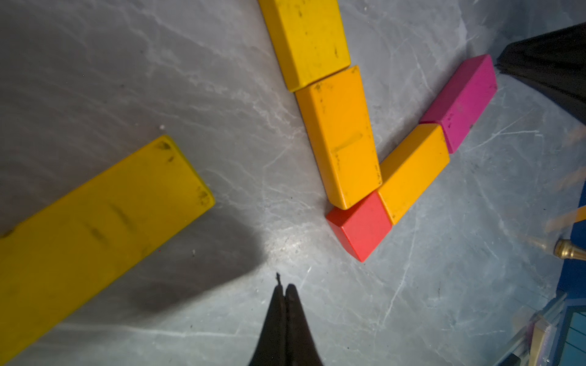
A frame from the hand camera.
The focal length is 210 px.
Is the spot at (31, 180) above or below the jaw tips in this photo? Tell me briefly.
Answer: In the photo, the spot at (31, 180) is above the jaw tips.
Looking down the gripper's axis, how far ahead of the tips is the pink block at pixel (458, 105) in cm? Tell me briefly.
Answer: 8.0 centimeters more.
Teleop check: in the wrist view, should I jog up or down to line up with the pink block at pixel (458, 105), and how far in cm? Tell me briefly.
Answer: I'd say 6.8 centimeters up.
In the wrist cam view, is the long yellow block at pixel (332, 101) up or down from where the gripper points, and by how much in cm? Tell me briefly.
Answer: That's 7.6 centimeters up, gripper frame.
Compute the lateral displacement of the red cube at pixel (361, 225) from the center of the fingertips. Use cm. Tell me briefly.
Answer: It comes to 4.2 centimeters to the right.
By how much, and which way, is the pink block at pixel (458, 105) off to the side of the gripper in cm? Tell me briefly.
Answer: About 11.5 centimeters to the right, I think.
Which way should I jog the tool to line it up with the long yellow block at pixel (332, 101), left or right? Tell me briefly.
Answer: Pretty sure it's right.
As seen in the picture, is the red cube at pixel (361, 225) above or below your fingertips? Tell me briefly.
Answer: In the picture, the red cube at pixel (361, 225) is above the fingertips.
